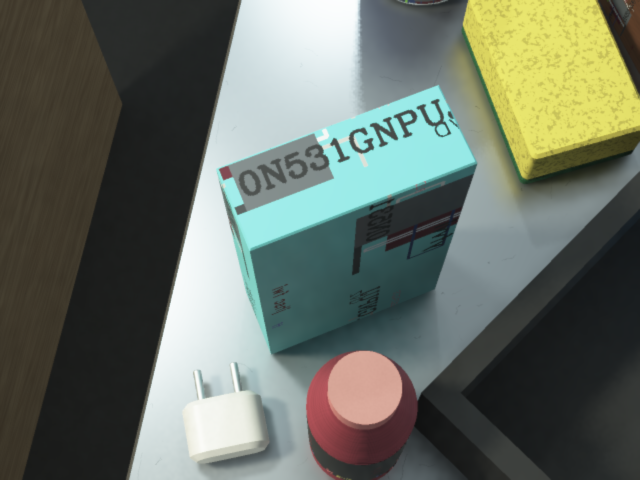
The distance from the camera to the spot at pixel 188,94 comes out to 155.8 cm.
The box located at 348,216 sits 41.3 cm from the camera.
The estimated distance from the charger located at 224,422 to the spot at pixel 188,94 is 107.9 cm.
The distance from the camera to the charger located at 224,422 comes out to 53.2 cm.
